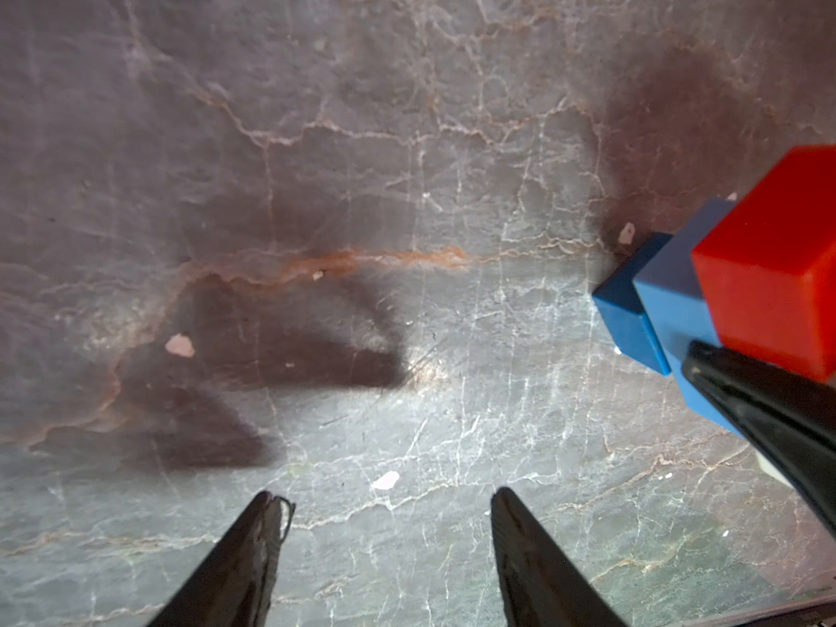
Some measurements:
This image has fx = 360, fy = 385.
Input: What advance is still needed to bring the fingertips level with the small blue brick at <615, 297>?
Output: The small blue brick at <615, 297>: 1.9 in.
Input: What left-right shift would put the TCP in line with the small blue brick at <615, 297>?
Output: About 3.1 in right, I think.
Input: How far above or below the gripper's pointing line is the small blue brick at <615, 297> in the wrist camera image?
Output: Should be 1.4 in up.
